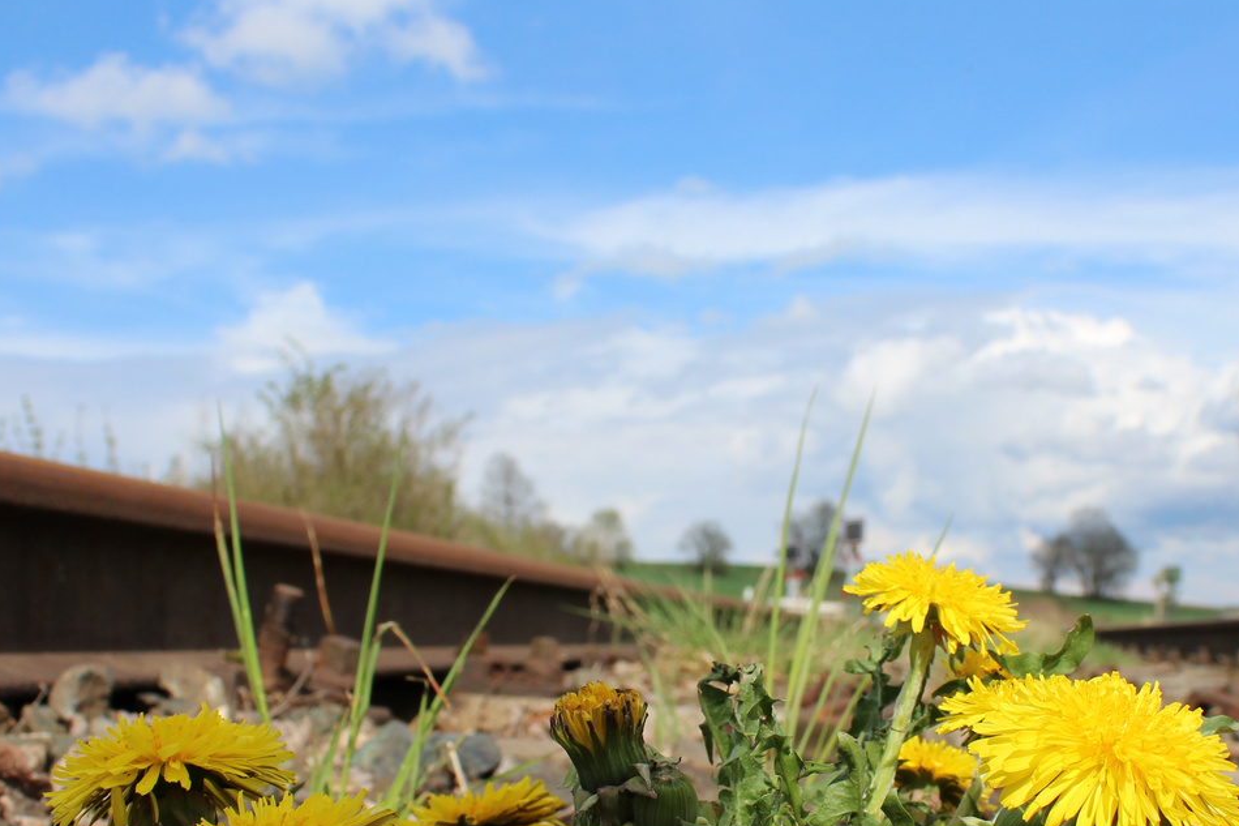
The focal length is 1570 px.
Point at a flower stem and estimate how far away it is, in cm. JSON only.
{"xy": [900, 720], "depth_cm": 25.0}
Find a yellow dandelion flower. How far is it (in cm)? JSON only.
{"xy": [1104, 762], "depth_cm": 20.4}
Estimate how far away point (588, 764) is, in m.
0.210
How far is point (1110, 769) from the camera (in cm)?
20.3
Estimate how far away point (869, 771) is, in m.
0.249
